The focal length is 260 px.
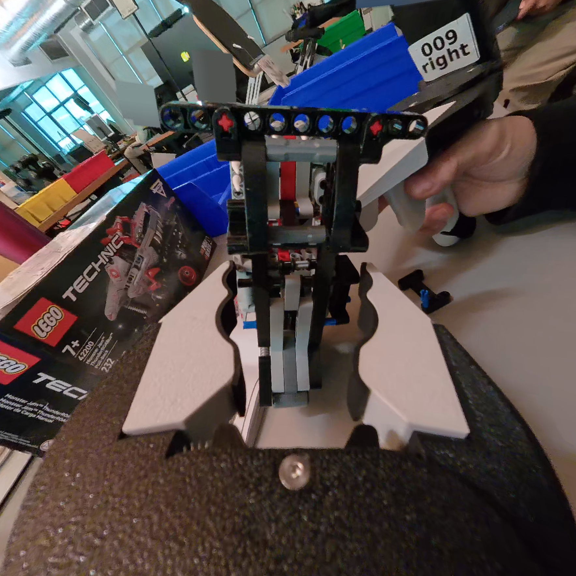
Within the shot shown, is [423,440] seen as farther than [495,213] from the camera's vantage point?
No

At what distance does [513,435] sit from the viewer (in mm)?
57

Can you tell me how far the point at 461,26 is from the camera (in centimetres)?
16.6

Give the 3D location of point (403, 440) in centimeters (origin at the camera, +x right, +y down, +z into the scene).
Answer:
(2.8, 3.7, 6.2)

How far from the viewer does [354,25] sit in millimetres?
1179

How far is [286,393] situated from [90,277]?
0.723ft

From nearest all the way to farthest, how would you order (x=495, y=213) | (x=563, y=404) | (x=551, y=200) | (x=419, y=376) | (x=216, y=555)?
1. (x=216, y=555)
2. (x=419, y=376)
3. (x=563, y=404)
4. (x=551, y=200)
5. (x=495, y=213)

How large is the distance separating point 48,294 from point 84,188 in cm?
197.8

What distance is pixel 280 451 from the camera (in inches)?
2.08

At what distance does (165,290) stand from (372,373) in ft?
1.020

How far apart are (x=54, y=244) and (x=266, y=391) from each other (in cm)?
29.3

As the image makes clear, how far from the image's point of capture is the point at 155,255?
33.0 centimetres

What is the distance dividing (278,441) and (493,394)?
0.163 m

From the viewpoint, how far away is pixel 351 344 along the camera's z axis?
217 millimetres

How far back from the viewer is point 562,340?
0.154 m

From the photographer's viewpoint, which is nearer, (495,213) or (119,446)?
(119,446)

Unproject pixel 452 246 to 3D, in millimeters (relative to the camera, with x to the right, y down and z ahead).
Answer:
(151, -38, 235)

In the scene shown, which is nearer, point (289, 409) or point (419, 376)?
point (419, 376)

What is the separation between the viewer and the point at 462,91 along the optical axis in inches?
6.26

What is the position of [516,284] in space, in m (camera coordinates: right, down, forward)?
(0.170, -0.003, 0.189)

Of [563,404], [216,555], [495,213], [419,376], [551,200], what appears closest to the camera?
[216,555]

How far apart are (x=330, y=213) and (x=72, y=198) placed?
2.029 metres

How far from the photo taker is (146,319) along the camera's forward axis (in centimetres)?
29.8
